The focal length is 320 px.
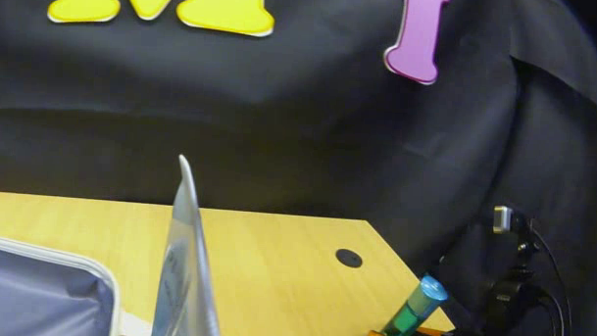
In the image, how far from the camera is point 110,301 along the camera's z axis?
0.228 meters

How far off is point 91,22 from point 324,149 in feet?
1.499

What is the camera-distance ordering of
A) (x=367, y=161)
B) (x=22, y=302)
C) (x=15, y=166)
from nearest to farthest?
(x=22, y=302) < (x=15, y=166) < (x=367, y=161)

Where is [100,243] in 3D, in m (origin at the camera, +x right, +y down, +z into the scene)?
(-0.270, 0.116, 0.353)

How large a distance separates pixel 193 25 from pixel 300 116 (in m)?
0.238

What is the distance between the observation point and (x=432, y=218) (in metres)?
0.782

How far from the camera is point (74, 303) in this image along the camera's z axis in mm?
232

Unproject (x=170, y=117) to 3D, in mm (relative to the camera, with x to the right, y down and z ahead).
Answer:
(-190, -94, 442)

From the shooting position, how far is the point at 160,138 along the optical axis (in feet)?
1.477

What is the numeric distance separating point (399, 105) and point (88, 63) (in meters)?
0.555

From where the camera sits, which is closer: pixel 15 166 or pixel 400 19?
pixel 15 166

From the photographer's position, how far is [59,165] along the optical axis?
0.391 metres

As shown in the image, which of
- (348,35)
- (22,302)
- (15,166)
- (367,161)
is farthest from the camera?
(367,161)

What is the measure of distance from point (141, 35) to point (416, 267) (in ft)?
3.039

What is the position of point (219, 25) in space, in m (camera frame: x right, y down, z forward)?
(-0.098, -0.249, 0.421)

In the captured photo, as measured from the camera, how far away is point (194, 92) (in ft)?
1.457

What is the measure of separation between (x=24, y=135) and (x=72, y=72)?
143mm

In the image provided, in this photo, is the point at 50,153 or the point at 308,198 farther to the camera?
the point at 308,198

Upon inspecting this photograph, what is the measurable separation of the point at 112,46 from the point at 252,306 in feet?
1.502

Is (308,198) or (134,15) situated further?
(308,198)

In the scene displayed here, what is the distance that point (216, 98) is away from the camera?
1.512 ft

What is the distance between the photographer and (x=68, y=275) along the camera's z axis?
23.5 cm

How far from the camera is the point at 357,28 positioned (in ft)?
1.653
